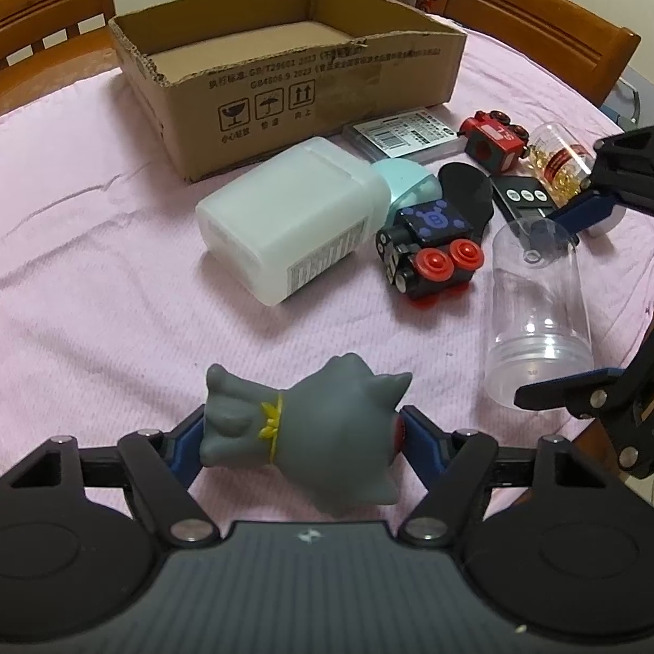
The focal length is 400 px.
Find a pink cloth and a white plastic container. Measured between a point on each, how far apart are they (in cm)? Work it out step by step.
Pink cloth: pixel (62, 258), depth: about 20.7 cm
White plastic container: pixel (293, 221), depth: about 17.5 cm
Gap across the image: about 14.2 cm
Depth gap = 20.7 - 17.5 = 3.2 cm
Distance = sqrt(gap across the image^2 + depth gap^2) = sqrt(14.2^2 + 3.2^2) = 14.6 cm
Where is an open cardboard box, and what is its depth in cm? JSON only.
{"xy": [293, 92], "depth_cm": 22.2}
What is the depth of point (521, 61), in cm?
41.0
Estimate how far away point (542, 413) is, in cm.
17.3
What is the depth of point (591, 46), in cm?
37.8
